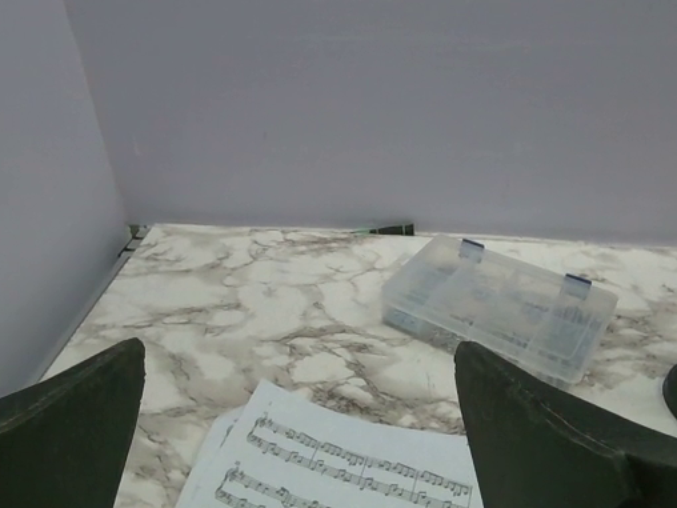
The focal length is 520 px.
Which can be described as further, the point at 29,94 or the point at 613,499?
the point at 29,94

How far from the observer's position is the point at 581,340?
0.468 m

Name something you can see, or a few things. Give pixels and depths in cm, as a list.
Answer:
- white sheet-music pages (345,507): 37.5 cm

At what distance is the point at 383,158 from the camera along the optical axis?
66.4 centimetres

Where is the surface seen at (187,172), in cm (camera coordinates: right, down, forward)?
(-20.2, -10.8, 69.8)

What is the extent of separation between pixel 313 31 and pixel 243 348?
0.355 meters

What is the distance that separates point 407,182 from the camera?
0.678 meters

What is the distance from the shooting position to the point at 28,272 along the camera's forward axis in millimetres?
529

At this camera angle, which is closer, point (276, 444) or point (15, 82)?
point (276, 444)

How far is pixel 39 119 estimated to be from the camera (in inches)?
21.51

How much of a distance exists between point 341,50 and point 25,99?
0.337 m

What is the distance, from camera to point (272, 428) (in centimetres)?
42.4

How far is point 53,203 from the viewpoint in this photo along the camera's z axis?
22.49 inches

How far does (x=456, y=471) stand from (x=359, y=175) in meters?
0.394

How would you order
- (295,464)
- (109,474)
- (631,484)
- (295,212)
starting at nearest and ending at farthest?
(631,484) < (109,474) < (295,464) < (295,212)

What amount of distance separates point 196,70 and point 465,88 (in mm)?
314

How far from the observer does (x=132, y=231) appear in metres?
0.753

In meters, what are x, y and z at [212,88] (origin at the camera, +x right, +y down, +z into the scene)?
(-0.152, -0.198, 0.635)
